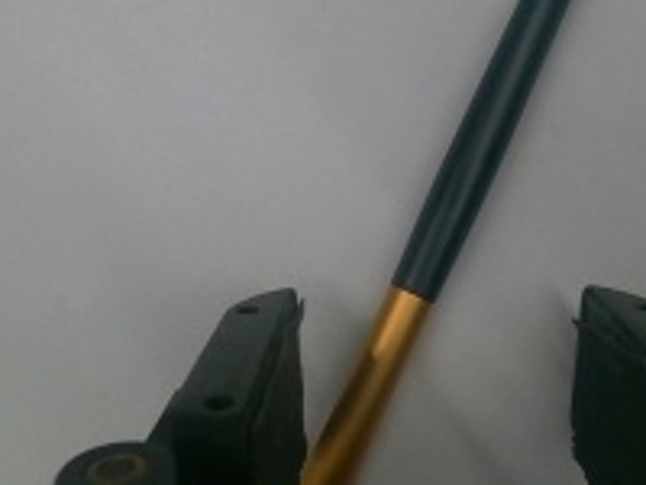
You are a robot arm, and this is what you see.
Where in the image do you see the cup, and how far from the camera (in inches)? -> I don't see the cup anywhere in the frame.
Where in the image do you see the dark-handled brush, and how far from the camera (in inches)? -> (x=457, y=208), 4.2 inches
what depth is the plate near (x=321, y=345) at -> The camera can't see the plate from here.
